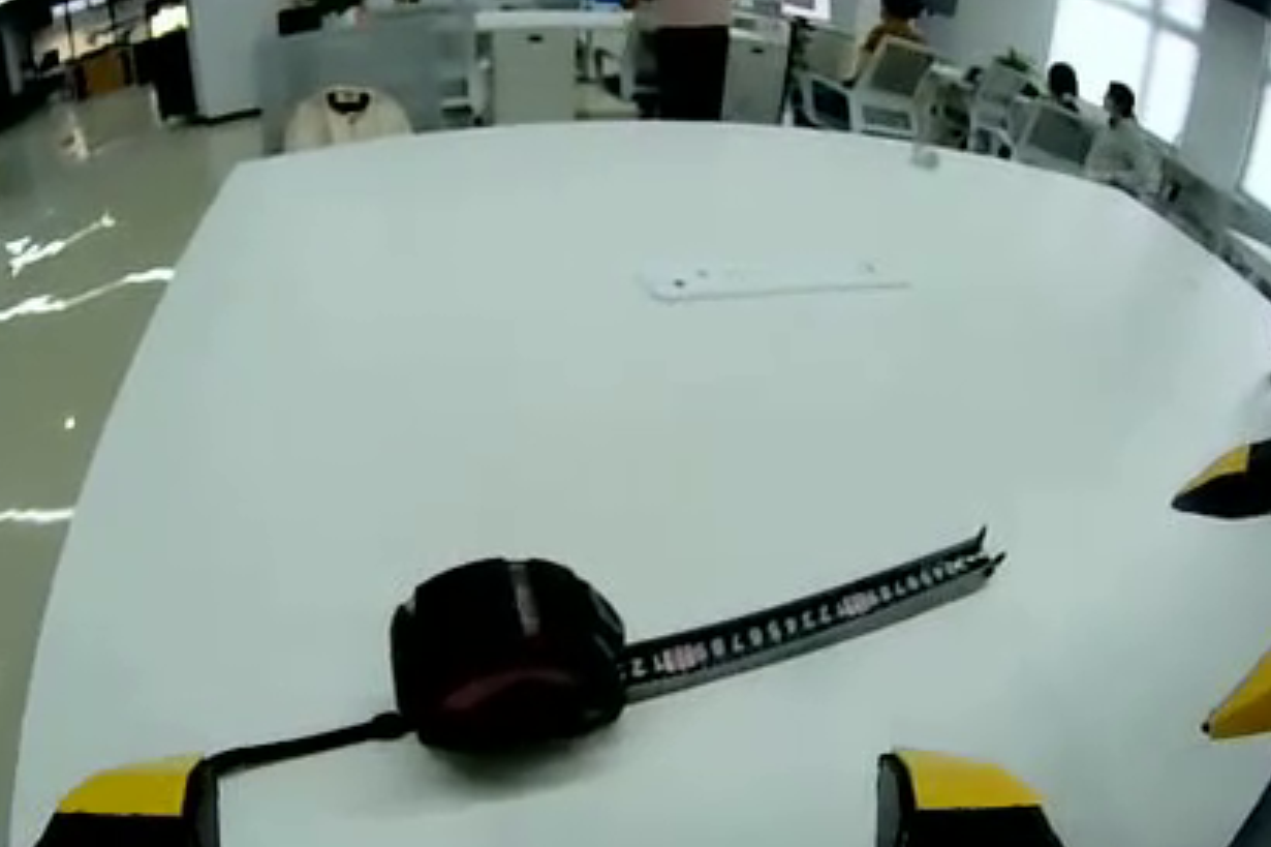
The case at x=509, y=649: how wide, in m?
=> ~0.086 m
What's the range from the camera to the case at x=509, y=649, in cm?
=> ~20.9 cm
